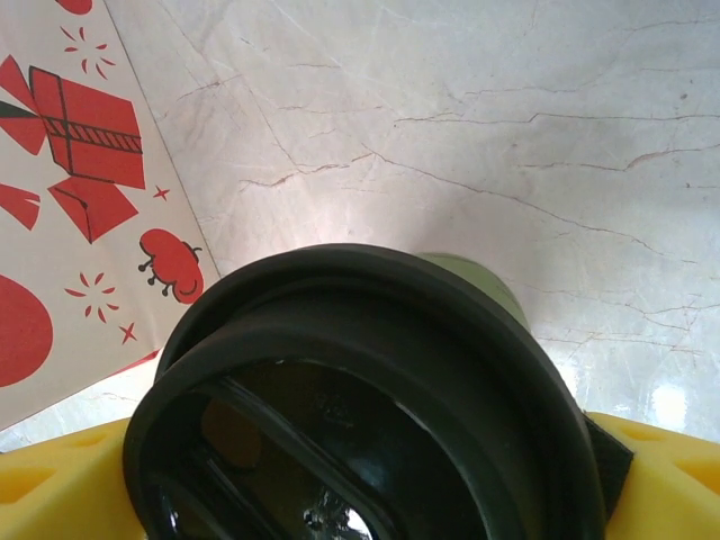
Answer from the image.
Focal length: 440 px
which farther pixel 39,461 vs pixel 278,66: Pixel 278,66.
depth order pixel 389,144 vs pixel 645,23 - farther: Pixel 389,144.
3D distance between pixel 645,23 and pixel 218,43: 163 millimetres.
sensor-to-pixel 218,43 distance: 196 millimetres.
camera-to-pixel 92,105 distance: 196 millimetres.
